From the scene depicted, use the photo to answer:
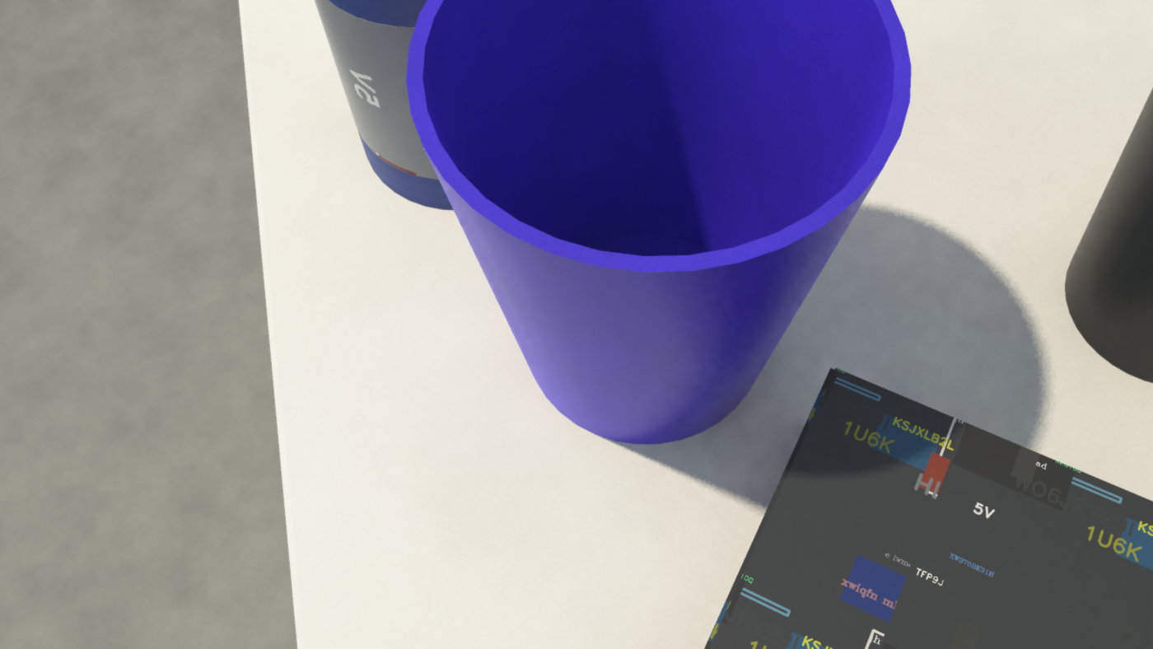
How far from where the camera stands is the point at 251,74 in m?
0.343

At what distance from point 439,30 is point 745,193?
9.7 centimetres

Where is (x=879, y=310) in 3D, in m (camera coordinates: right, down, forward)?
(0.081, -0.004, 0.297)

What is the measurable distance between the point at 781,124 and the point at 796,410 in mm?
76

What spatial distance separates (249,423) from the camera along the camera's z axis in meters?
0.949

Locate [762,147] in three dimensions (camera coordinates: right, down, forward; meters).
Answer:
(0.043, -0.042, 0.260)

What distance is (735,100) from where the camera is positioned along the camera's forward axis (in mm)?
257

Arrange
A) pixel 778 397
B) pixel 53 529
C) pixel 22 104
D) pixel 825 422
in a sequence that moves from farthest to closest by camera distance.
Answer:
pixel 22 104
pixel 53 529
pixel 778 397
pixel 825 422

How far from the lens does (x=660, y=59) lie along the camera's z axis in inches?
10.06

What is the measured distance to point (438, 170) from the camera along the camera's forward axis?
19.1cm

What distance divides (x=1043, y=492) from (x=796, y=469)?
2.04 inches

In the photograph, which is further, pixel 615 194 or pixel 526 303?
pixel 615 194

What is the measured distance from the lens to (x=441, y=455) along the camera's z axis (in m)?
0.282

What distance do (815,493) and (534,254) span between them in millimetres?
91

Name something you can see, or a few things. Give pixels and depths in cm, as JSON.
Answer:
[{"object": "cup", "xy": [655, 178], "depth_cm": 28.8}]

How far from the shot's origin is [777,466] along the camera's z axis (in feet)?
0.910

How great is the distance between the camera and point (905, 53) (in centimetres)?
19.9

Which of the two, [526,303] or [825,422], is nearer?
[526,303]
